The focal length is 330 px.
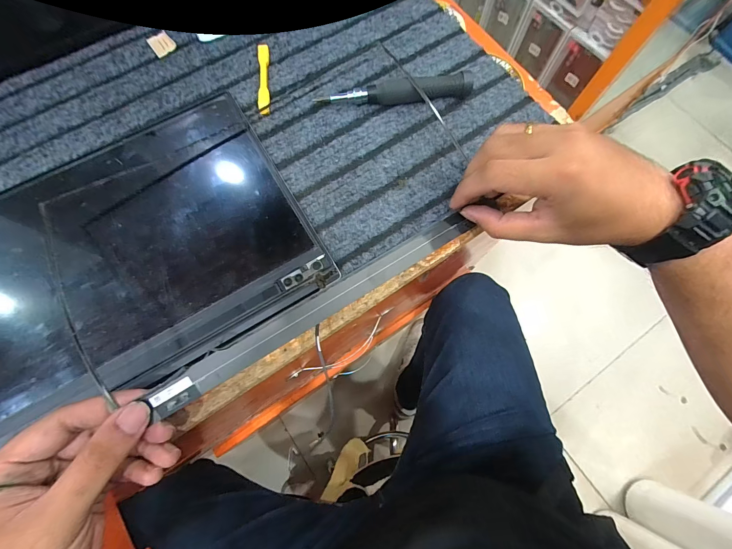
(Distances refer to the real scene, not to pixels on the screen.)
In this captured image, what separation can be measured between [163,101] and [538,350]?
3.691ft

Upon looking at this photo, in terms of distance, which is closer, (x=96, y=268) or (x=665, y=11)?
(x=96, y=268)

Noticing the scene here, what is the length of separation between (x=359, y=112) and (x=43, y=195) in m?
0.278

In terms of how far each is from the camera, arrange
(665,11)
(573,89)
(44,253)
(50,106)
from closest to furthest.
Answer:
(44,253), (50,106), (665,11), (573,89)

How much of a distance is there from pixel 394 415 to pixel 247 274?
775mm

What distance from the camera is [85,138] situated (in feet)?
0.982

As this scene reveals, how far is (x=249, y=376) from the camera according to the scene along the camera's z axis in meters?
0.246

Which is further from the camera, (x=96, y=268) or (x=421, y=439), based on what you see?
(x=421, y=439)

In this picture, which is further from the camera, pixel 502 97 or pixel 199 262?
pixel 502 97

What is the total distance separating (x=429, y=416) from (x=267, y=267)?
0.356 metres

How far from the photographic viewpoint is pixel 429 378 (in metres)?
0.513

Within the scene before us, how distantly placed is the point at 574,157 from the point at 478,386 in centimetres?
33.9

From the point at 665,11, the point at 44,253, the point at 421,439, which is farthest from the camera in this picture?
the point at 665,11

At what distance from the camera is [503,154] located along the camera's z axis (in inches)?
8.88

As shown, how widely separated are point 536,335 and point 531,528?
870mm

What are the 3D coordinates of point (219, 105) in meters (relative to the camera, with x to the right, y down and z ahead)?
(-0.137, -0.158, 0.306)

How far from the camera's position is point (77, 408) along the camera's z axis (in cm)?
19.5

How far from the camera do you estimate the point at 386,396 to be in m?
0.952

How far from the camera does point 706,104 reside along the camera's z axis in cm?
128.9

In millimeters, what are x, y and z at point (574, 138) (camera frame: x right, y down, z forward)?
(132, -86, 206)

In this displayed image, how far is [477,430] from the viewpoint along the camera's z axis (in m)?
0.424

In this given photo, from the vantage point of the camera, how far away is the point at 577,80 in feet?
2.412

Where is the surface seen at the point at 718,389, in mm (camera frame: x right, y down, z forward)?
(279, 91, 259)
